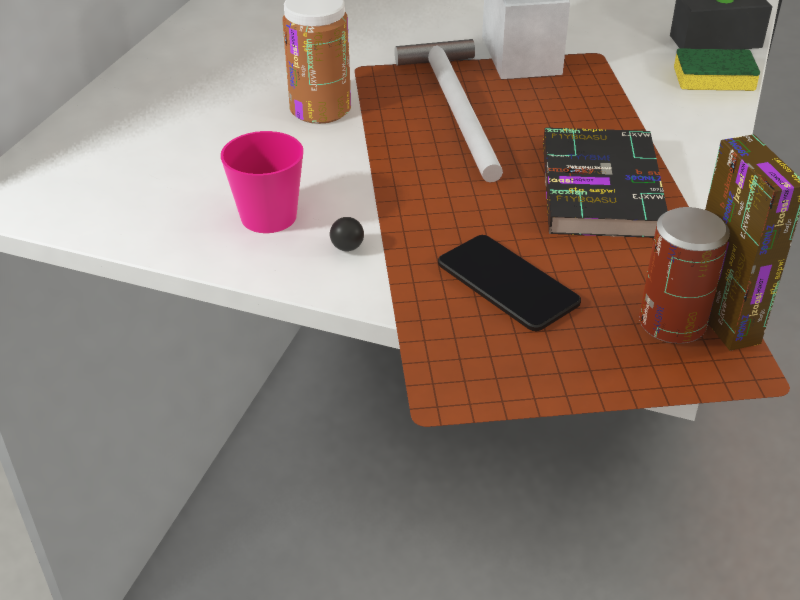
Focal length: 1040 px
The length of the sponge @ x=716, y=69 is about 0.1 m.
Of the sponge @ x=716, y=69 and the book, the camera is farther from the sponge.
The camera is separated from the can by 1.0 m.
